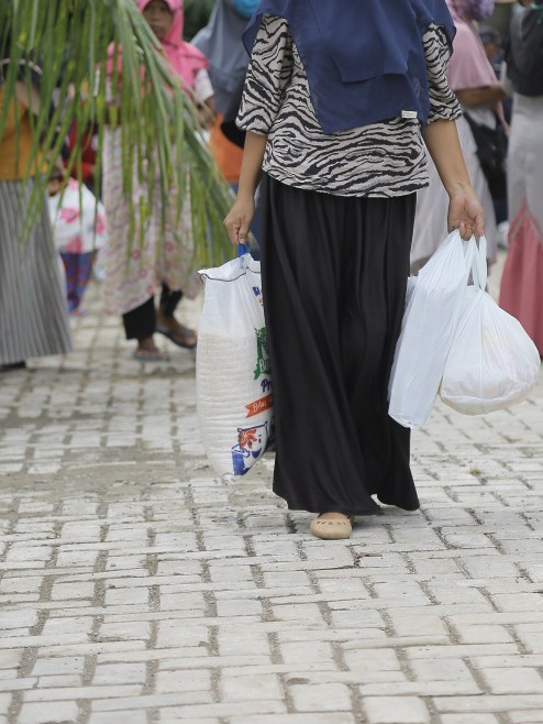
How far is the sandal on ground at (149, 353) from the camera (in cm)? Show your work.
Edges: (133, 354), (167, 354)
Actual size ≈ 18.2 cm
Apparent size = 167 - 133 = 34 px
Focal length ≈ 3340 px
Distance = focal length * actual size / apparent size = 3340 * 18.2 / 34 = 1787.9 cm
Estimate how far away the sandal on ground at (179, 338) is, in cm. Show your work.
Edges: (156, 331), (196, 341)
Actual size ≈ 22.4 cm
Apparent size = sqrt((196 - 156)^2 + (341 - 331)^2) = 41 px
Distance = focal length * actual size / apparent size = 3340 * 22.4 / 41 = 1824.8 cm
